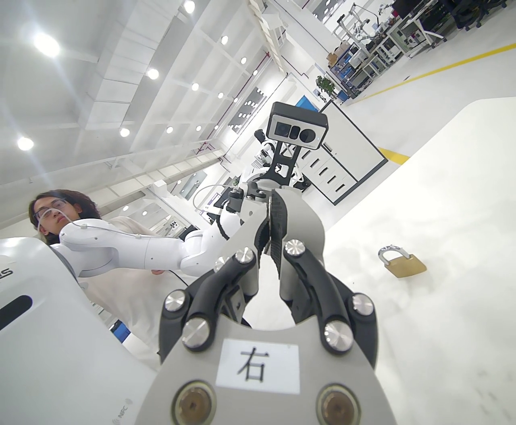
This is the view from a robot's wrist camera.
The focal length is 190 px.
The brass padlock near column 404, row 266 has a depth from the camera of 26.7cm.
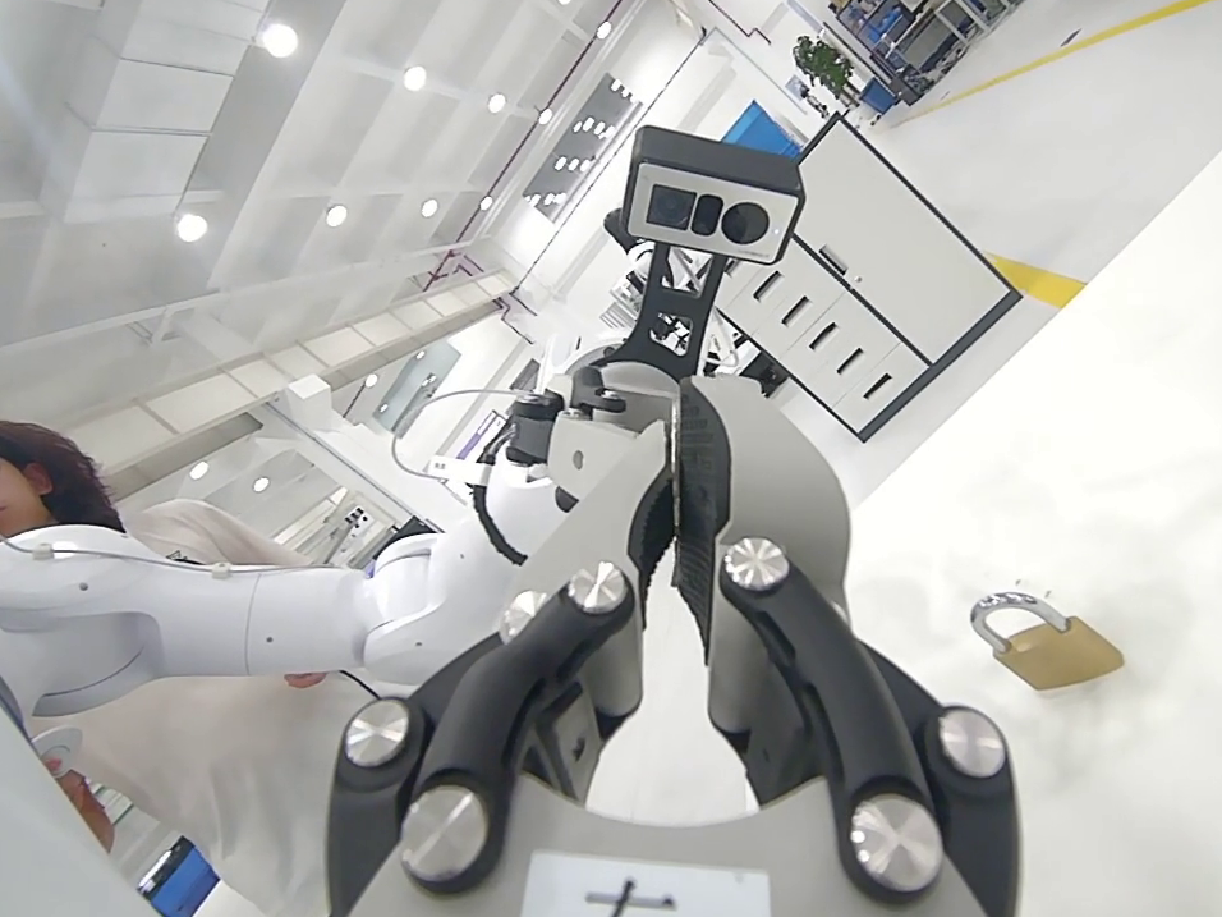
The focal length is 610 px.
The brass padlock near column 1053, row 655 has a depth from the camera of 26.9cm.
